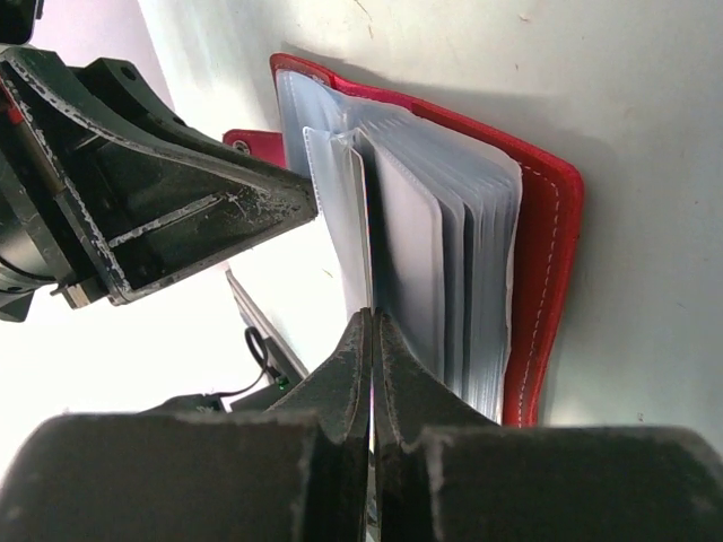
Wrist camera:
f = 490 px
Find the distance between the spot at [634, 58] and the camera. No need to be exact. The spot at [634, 58] sits about 3 inches away.
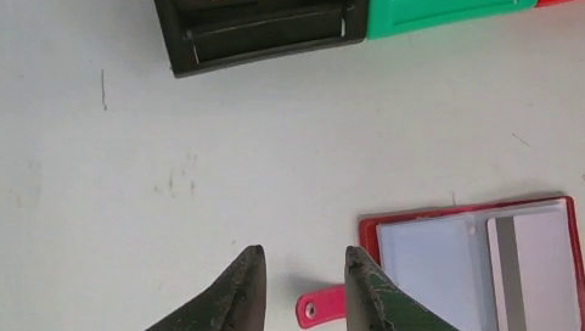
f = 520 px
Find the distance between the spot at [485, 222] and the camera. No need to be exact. The spot at [485, 222] sits about 14 inches away.
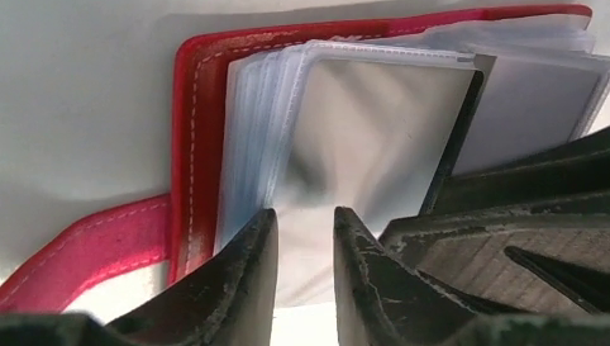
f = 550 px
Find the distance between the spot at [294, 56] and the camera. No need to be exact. The spot at [294, 56] sits about 5 inches away.
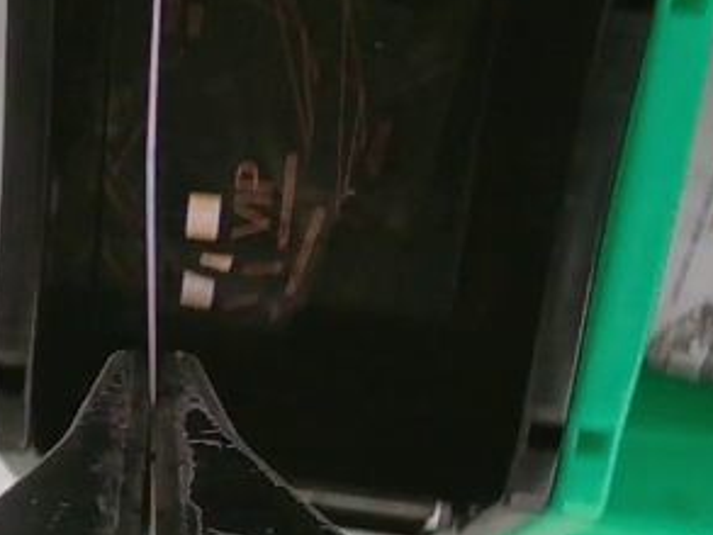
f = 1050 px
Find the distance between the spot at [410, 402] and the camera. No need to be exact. The spot at [410, 402] sits about 12 inches away.
